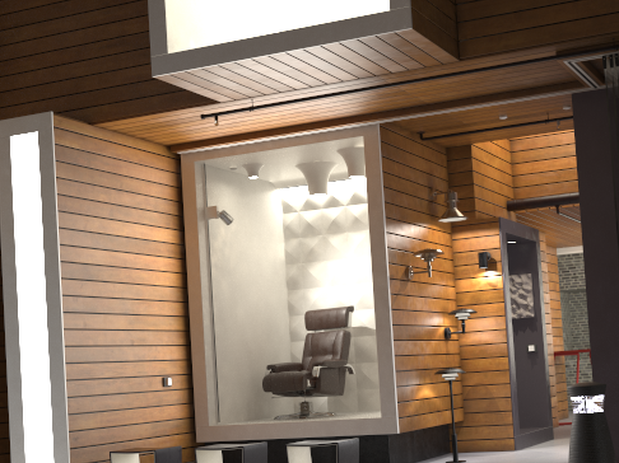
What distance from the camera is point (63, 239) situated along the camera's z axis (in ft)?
30.0

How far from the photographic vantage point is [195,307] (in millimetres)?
10527

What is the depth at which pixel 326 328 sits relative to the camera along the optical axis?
11.3m

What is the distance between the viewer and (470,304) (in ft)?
36.5

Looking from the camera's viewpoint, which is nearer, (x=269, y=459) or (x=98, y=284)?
(x=98, y=284)

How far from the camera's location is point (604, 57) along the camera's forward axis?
794 centimetres

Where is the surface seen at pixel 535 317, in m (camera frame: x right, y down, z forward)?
(2.46, 0.93, 12.10)

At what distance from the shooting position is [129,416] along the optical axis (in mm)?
9614

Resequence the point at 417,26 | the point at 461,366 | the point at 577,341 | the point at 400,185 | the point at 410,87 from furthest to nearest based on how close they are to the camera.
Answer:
the point at 577,341, the point at 461,366, the point at 400,185, the point at 410,87, the point at 417,26

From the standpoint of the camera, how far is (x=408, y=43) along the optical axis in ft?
25.3

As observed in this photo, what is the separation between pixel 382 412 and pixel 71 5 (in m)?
4.32

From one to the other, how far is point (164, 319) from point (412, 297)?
2.23 m

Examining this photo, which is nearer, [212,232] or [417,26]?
[417,26]

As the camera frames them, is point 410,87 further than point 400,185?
No

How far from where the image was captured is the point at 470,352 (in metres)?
11.1

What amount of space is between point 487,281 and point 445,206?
33.7 inches

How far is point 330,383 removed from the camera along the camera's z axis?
10744mm

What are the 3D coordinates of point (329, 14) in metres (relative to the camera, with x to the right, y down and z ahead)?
(0.17, -1.81, 9.61)

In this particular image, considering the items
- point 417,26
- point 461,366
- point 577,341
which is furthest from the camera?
point 577,341

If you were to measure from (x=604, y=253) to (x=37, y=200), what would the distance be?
455 centimetres

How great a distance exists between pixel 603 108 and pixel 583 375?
10.0 m

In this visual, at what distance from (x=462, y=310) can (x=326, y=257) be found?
1.81 m

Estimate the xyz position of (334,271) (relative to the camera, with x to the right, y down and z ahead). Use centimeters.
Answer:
(26, 42, 1176)
